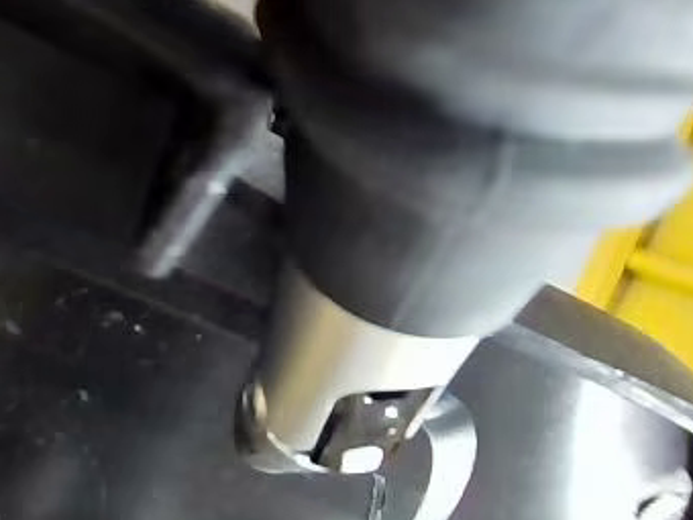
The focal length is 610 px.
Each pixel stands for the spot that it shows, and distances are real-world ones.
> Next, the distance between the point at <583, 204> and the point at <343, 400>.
I'd say 0.044 metres.
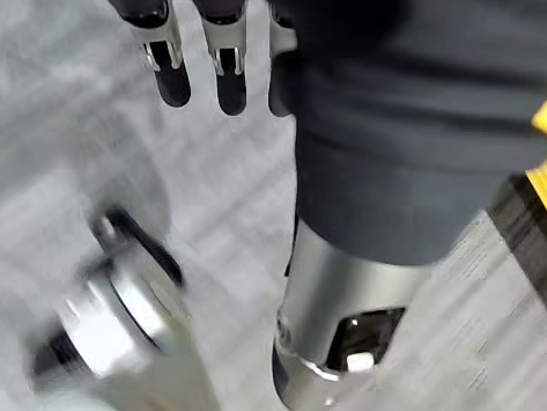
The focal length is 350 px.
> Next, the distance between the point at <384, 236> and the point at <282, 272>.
I'd say 0.523 metres.
